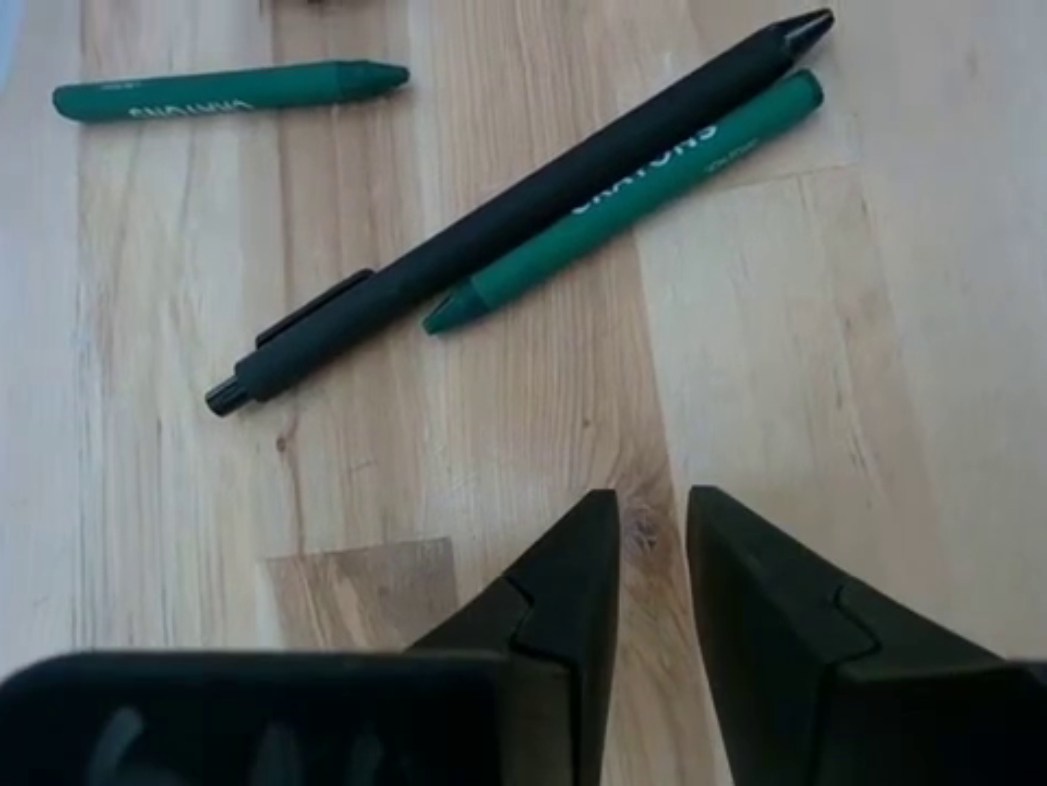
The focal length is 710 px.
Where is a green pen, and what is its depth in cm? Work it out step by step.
Position in the image: (773, 112)
Endpoints: (424, 329), (819, 83)
Span in the image = sqrt((819 - 424)^2 + (329 - 83)^2) = 465 px
Physical span ≈ 8.9 cm
Depth = focal length * physical span / span in the image = 710 * 8.9 / 465 = 13.6 cm
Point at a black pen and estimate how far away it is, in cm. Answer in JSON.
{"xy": [371, 298], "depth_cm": 14.1}
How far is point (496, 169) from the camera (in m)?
0.148
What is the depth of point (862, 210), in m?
0.132
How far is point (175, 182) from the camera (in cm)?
16.3
